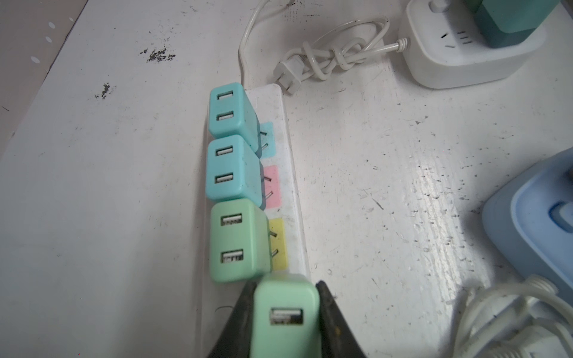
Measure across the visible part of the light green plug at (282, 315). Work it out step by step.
Physical size ≈ 2.4 cm
Edges: (253, 315), (318, 315)
Size in pixels = 318 - 253 = 65 px
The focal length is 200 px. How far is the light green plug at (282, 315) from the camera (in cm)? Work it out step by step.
Distance from the camera = focal length * physical size / size in pixels = 200 * 2.4 / 65 = 7.4 cm
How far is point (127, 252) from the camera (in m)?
0.201
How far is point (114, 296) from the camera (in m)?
0.188
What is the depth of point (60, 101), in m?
0.308
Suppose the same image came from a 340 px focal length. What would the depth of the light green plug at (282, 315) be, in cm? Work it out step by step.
Distance from the camera = focal length * physical size / size in pixels = 340 * 2.4 / 65 = 12.6 cm
